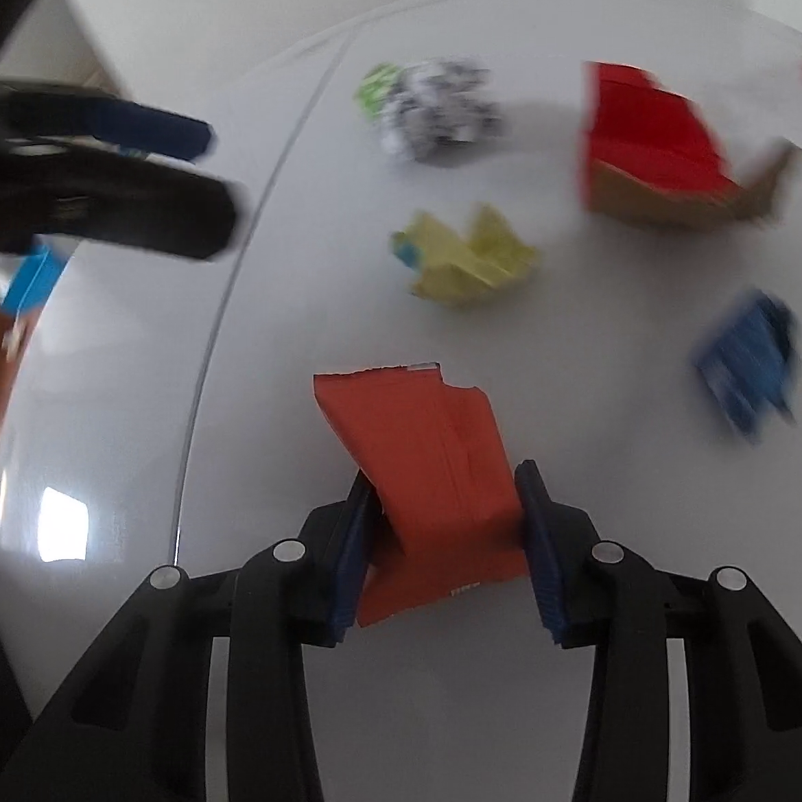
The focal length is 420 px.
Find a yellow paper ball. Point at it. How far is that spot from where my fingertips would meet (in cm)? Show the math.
Where the fingertips would meet: pixel (452, 485), depth ≈ 12.9 cm
Yellow paper ball: pixel (468, 258), depth ≈ 15.9 cm
Forward = object depth − fingertip depth = 15.9 − 12.9 = 3.0 cm
Right of the fingertips ≈ 0.6 cm
Down from the fingertips ≈ -7.9 cm
Total distance = √(forward² + right² + down²) = √(3.0² + 0.6² + (-7.9)²) = 8.5 cm
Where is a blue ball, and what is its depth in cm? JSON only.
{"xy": [750, 362], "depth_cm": 11.6}
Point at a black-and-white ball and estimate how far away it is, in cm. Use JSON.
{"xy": [435, 108], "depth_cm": 19.1}
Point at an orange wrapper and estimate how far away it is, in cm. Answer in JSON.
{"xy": [435, 464], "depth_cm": 10.2}
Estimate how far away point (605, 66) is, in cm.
15.8
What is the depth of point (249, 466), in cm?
15.3
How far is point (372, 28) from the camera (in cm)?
33.6
